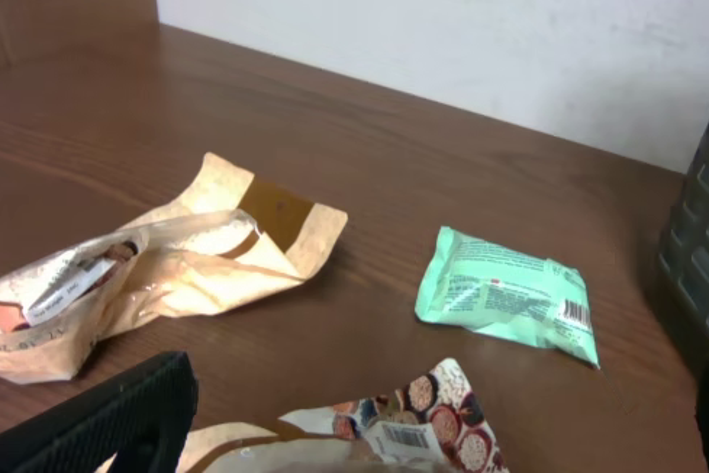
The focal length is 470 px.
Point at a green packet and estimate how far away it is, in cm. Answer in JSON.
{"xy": [499, 292], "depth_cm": 30.5}
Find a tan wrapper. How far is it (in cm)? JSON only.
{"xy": [197, 276], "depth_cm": 27.4}
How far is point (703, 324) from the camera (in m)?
0.31
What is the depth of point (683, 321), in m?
0.36
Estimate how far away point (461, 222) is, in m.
0.42
